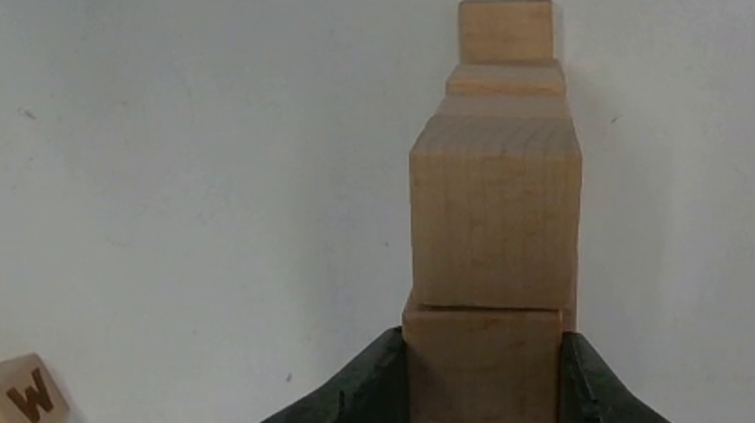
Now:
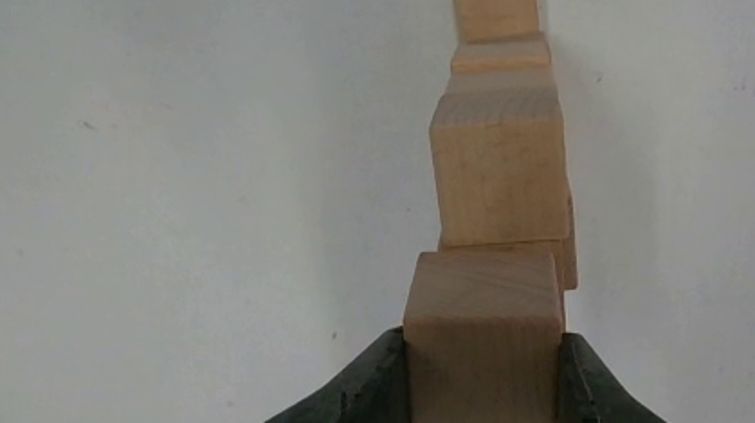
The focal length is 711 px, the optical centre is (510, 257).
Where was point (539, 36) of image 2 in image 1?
[553, 63]
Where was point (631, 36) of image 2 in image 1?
[654, 75]
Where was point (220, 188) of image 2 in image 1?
[174, 200]
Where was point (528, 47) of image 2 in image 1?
[540, 73]
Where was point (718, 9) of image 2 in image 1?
[754, 54]
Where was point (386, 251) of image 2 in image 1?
[356, 288]
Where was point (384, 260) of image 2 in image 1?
[353, 298]
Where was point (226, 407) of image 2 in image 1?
out of view
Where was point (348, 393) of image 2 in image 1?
on the gripper
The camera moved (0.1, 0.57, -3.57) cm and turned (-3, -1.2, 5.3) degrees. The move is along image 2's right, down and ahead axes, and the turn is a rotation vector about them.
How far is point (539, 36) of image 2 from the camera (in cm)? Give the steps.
Same point in image 1: (553, 63)
Lens distortion: small
Without the rotation = (553, 63) rotated by (3, 1.2, -5.3) degrees = (549, 18)
Shift in y = 18 − 36 = -18 px
Pixels from centre = 18 − 257 = -239 px
Depth = (focal length × move down − pixels from centre × move ahead) / shift = (711 × 0.57 − (-239) × (-3.57)) / (-18) = (405.27 − 853.23) / (-18) = -447.96 / (-18) = 24.9 cm
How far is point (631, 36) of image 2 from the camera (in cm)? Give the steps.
Same point in image 1: (654, 75)
Lens distortion: small
Without the rotation = (654, 75) rotated by (3, 1.2, -5.3) degrees = (652, 20)
Shift in x = 652 − 631 = 21 px
Pixels from centre = 652 − 510 = 142 px
Depth = (focal length × move right − pixels from centre × move ahead) / shift = (711 × 0.1 − 142 × (-3.57)) / 21 = (71.1 − (-506.94)) / 21 = 578.04 / 21 = 27.5 cm
